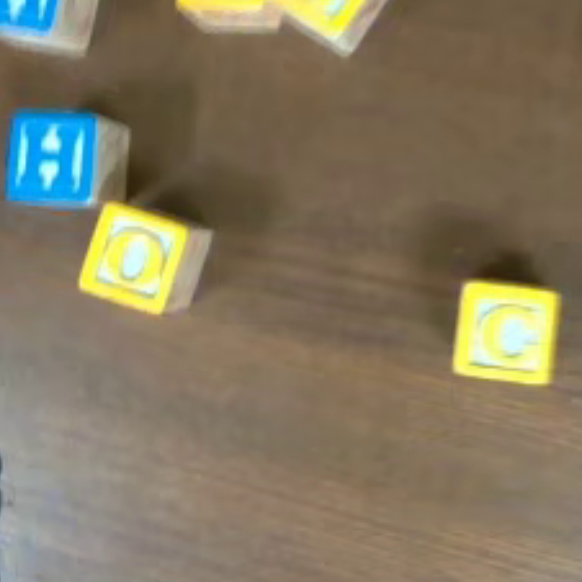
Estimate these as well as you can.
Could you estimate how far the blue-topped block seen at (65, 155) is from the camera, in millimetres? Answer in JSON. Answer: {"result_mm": 279}
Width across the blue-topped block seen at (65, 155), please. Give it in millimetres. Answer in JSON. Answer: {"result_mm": 36}
